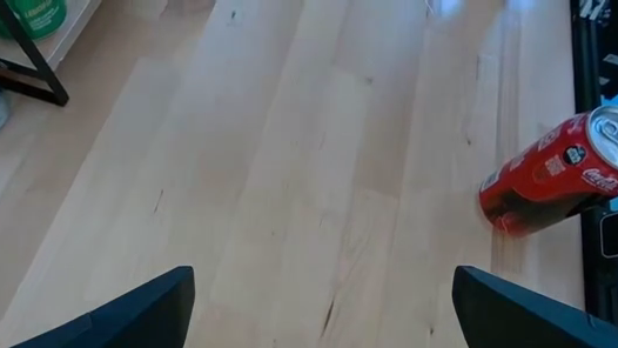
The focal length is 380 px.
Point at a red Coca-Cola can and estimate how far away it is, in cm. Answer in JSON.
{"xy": [590, 162], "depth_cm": 25.5}
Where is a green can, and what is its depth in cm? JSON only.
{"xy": [34, 19], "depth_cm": 28.8}
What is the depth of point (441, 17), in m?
0.450
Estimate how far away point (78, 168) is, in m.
0.327
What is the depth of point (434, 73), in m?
0.417
